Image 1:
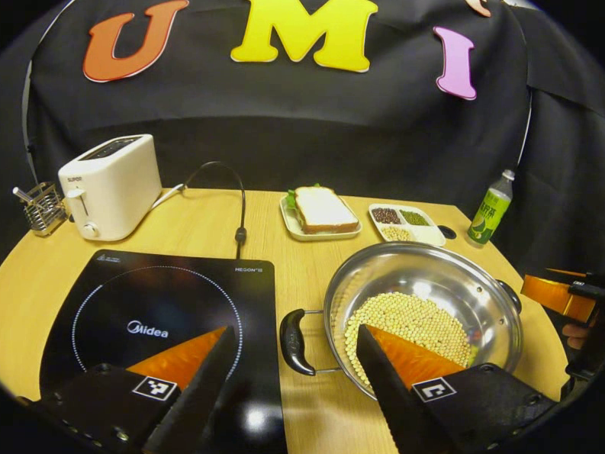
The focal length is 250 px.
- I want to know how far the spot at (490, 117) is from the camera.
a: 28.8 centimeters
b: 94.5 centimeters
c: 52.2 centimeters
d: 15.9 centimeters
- c: 52.2 centimeters
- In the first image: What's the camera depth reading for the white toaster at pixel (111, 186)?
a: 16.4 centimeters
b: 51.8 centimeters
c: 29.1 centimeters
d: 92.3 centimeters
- c: 29.1 centimeters
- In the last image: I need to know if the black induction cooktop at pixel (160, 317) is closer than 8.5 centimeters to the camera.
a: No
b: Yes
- a: No
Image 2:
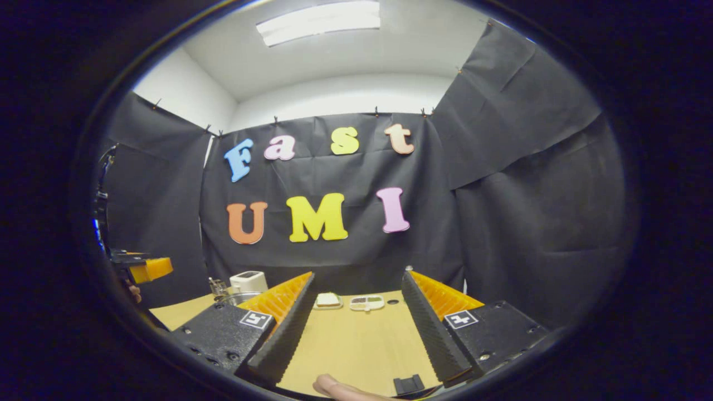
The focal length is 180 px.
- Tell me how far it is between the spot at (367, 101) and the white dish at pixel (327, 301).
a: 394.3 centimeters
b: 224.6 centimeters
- b: 224.6 centimeters
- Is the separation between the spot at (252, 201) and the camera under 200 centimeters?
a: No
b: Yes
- b: Yes
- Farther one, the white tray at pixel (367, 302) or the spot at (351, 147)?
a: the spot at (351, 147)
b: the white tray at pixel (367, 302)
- a: the spot at (351, 147)
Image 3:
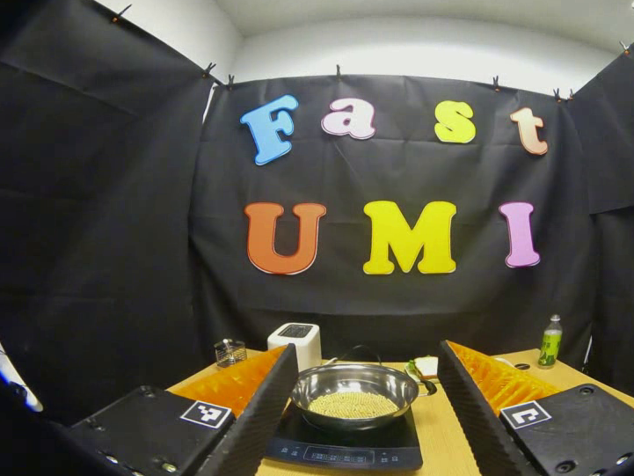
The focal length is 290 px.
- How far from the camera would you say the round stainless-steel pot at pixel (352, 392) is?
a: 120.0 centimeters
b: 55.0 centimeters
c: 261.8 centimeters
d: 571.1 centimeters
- b: 55.0 centimeters
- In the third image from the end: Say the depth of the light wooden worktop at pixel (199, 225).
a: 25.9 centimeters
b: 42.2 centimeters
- b: 42.2 centimeters
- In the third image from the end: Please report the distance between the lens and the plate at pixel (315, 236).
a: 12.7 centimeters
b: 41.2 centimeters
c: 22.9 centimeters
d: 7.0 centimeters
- b: 41.2 centimeters
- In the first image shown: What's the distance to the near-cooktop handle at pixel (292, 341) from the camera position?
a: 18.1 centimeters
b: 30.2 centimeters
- a: 18.1 centimeters
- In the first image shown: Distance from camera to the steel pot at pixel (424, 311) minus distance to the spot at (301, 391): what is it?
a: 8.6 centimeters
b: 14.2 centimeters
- a: 8.6 centimeters
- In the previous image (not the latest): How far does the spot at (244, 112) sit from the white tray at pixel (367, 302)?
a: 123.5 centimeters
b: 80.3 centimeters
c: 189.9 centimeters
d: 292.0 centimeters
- d: 292.0 centimeters
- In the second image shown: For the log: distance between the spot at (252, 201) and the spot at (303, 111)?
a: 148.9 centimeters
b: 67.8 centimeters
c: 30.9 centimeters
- a: 148.9 centimeters
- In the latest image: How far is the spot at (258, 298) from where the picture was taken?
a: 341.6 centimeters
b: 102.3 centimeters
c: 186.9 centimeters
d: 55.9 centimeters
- b: 102.3 centimeters
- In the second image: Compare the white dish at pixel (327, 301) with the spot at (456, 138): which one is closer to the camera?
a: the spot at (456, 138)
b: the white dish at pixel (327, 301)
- b: the white dish at pixel (327, 301)
